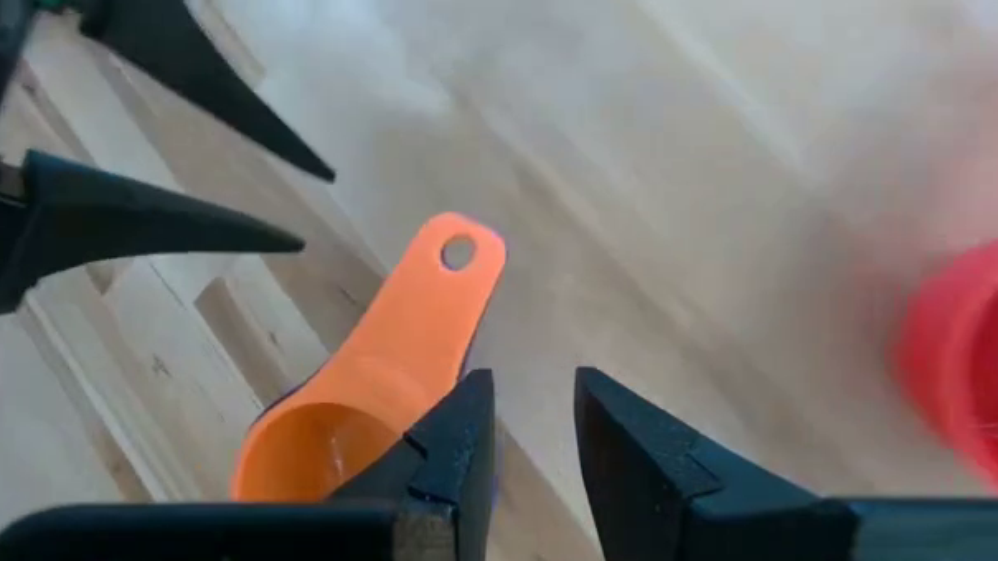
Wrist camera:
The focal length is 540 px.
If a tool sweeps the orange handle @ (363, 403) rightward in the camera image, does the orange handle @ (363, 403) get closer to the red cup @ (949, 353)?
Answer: yes
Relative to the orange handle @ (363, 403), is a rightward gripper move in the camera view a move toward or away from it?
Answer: away from
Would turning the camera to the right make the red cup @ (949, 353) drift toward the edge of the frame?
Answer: no
